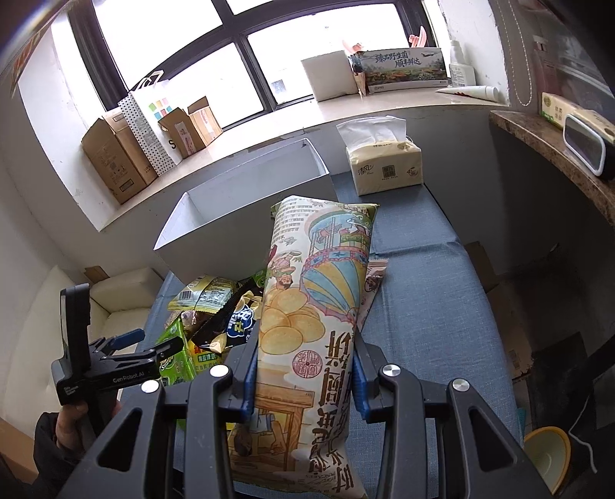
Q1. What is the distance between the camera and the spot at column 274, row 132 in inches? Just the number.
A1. 20.7

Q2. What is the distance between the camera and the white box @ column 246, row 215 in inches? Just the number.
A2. 11.8

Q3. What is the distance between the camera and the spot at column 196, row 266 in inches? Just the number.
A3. 13.7

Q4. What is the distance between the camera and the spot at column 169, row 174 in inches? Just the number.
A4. 28.2

